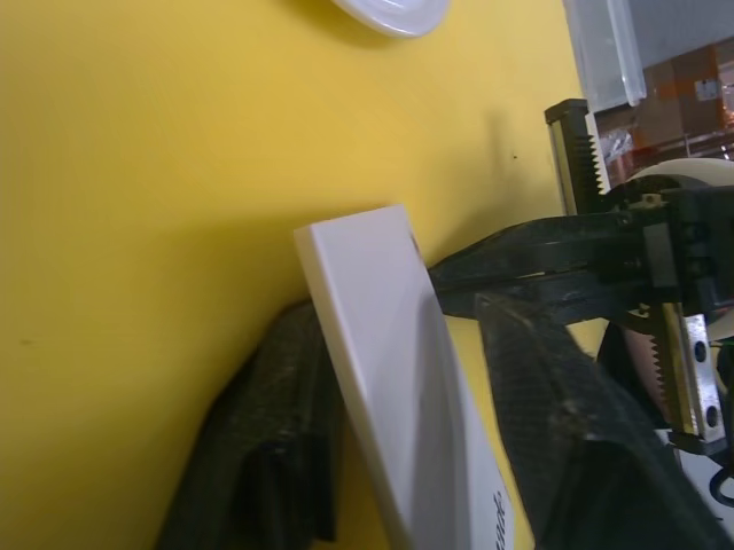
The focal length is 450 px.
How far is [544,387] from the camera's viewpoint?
6.4 centimetres

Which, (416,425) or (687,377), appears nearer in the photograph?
(416,425)

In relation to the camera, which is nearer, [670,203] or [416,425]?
[416,425]

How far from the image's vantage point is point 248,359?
2.92 inches

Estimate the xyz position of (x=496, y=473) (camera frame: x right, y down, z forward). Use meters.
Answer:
(0.032, 0.049, 0.112)

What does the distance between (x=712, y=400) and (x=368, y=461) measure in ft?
0.429

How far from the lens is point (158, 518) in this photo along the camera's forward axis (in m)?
0.063

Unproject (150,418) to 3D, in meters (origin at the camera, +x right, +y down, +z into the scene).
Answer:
(-0.030, 0.020, 0.063)

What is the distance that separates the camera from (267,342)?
0.072 metres

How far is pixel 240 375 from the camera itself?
0.232 feet

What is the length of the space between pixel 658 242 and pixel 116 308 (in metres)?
0.143

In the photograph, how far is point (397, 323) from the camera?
0.082 m

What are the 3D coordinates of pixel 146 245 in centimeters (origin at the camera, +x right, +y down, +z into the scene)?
(-3.2, -0.5, 6.6)

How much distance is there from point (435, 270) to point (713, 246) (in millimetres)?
83

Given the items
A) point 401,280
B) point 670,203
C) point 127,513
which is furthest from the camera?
point 670,203

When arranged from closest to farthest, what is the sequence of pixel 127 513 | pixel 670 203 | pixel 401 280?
pixel 127 513, pixel 401 280, pixel 670 203

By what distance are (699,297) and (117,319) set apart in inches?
5.89

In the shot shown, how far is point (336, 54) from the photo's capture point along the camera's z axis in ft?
0.349

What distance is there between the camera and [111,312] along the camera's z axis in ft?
0.203

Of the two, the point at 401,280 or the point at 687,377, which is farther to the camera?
the point at 687,377

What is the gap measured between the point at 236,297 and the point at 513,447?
52mm

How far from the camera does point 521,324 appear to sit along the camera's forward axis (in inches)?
2.95

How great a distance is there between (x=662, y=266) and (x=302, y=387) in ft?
0.403
